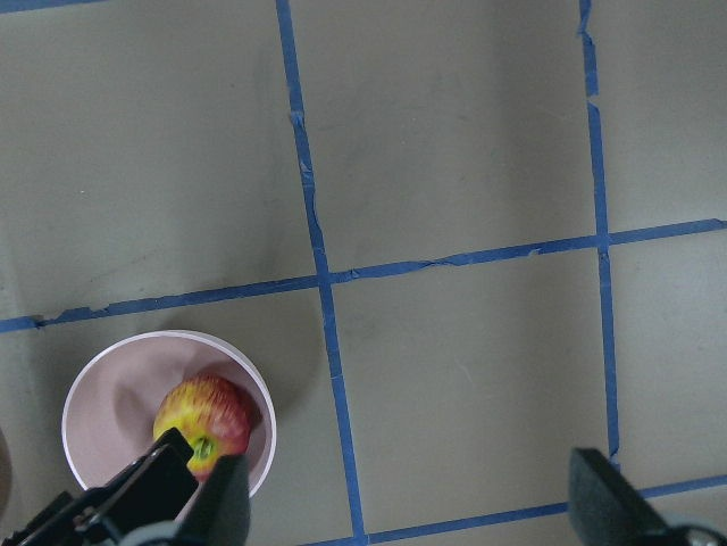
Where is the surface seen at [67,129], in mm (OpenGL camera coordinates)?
(-231, 107, -400)

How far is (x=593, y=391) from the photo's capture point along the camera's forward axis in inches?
18.10

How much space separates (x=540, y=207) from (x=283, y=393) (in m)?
0.263

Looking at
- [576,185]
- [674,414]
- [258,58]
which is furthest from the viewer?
[674,414]

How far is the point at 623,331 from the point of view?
453 mm

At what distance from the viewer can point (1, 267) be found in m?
0.412

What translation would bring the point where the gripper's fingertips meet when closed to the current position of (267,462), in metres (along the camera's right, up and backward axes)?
(-0.084, -0.077, -0.213)

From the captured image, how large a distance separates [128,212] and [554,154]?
1.126 ft

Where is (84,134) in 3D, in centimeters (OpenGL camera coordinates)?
(-21.9, 10.3, -40.1)

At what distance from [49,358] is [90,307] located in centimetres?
5.5

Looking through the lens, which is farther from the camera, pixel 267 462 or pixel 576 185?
pixel 576 185

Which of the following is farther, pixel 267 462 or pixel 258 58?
pixel 258 58

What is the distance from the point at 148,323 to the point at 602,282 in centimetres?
38.0

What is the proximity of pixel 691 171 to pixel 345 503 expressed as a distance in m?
0.408

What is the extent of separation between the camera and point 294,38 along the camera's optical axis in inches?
15.77

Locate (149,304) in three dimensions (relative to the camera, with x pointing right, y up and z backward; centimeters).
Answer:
(-17.9, -2.8, -42.4)

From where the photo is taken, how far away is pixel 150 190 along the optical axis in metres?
0.411

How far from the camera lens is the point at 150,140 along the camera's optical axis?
1.329ft

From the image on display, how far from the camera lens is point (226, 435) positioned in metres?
0.384

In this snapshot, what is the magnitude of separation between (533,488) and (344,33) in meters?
0.417

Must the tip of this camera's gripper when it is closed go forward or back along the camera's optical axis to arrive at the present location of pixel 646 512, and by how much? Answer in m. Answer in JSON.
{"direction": "back", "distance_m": 0.048}

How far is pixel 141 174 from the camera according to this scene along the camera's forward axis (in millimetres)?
408

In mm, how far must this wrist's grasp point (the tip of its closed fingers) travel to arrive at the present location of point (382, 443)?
308

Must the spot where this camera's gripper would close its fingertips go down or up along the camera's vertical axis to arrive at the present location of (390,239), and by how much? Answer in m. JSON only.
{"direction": "up", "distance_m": 0.084}

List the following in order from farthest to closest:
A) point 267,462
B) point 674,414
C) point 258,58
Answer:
point 674,414 > point 258,58 > point 267,462

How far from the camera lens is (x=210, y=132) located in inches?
16.03

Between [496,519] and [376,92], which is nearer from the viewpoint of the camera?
[376,92]
